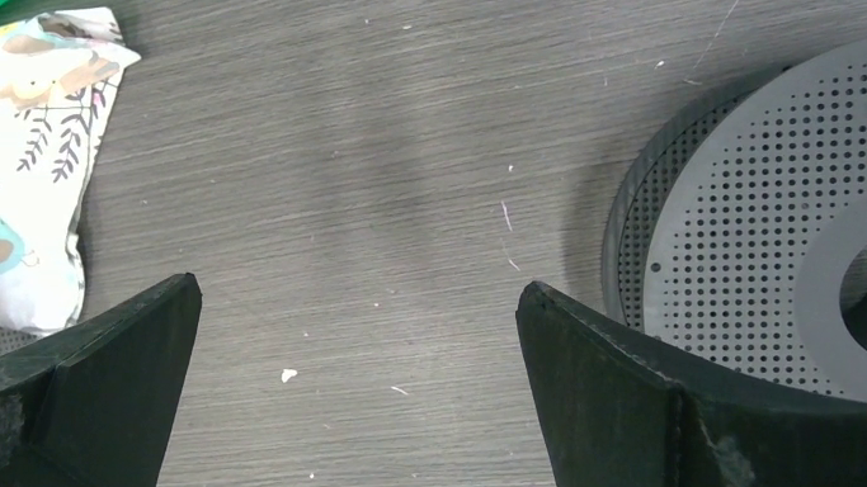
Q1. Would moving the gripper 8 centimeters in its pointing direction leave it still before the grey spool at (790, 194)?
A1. no

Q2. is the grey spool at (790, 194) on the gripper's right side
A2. yes

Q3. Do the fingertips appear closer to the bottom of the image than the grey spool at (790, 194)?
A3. yes

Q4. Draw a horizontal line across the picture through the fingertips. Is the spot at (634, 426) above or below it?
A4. below

